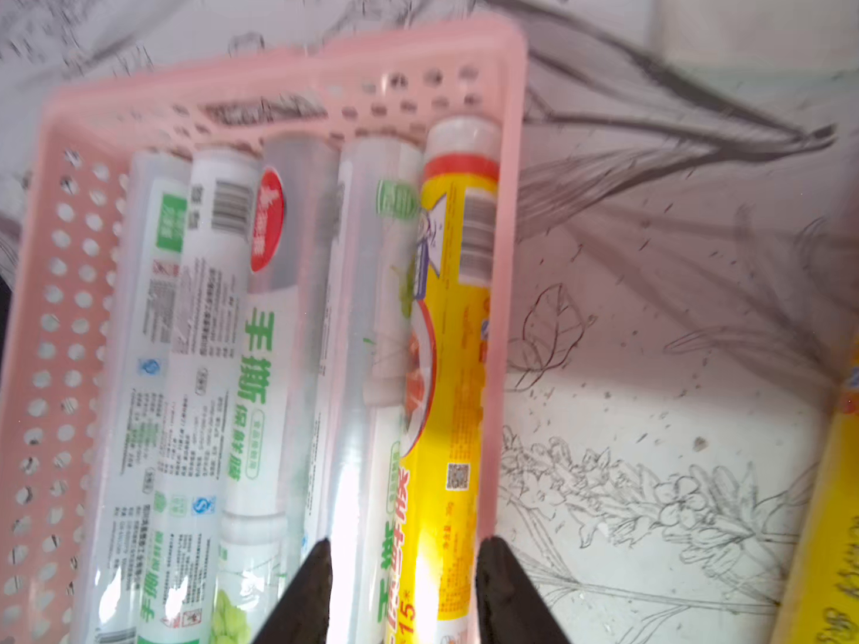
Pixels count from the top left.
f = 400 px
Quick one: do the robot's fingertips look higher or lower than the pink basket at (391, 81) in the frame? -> Lower.
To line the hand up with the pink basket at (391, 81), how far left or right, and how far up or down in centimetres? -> Left by 0.9 centimetres and up by 10.4 centimetres.
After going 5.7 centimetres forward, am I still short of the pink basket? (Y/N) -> Y.
